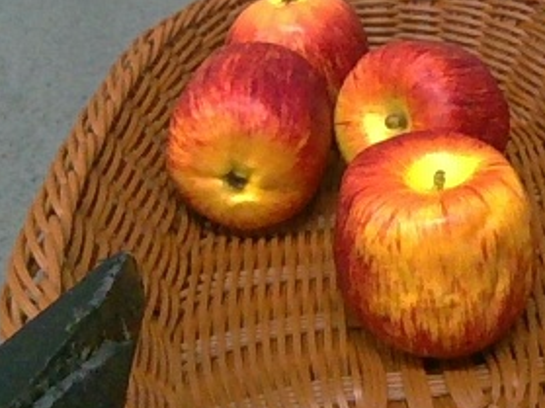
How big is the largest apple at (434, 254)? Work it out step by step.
True span ≈ 7.5 cm
Edges: (434, 129), (434, 358)
Span in the image = 358 - 129 = 229 px
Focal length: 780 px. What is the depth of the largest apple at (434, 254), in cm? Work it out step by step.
Distance = focal length * true span / span in the image = 780 * 7.5 / 229 = 25.5 cm
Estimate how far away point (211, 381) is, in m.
0.255
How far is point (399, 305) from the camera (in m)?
0.244
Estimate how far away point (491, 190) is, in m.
0.248
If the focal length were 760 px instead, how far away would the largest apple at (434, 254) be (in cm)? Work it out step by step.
Distance = focal length * true span / span in the image = 760 * 7.5 / 229 = 24.9 cm
